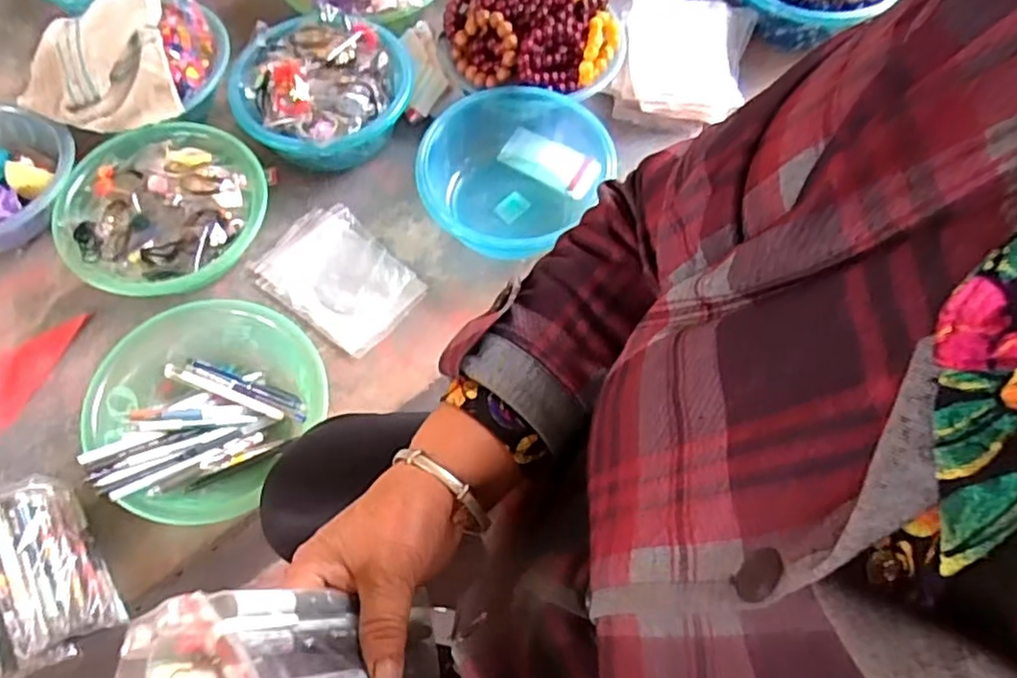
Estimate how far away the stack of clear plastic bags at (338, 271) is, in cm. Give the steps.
Opposite edges: (287, 230), (391, 332)
Actual size ~ 17.4 cm
Size in pixels = sqrt((391 - 287)**2 + (332 - 230)**2) = 146 px
Focal length ~ 650 px
Depth = focal length * actual size / size in pixels = 650 * 17.4 / 146 = 77.5 cm
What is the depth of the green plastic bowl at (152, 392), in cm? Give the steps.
Opposite edges: (80, 413), (328, 413)
Actual size ~ 25.9 cm
Size in pixels = 328 - 80 = 248 px
Depth = focal length * actual size / size in pixels = 650 * 25.9 / 248 = 67.9 cm
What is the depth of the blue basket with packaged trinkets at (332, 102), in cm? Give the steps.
Opposite edges: (227, 92), (412, 92)
Actual size ~ 23.6 cm
Size in pixels = 412 - 227 = 185 px
Depth = focal length * actual size / size in pixels = 650 * 23.6 / 185 = 82.9 cm
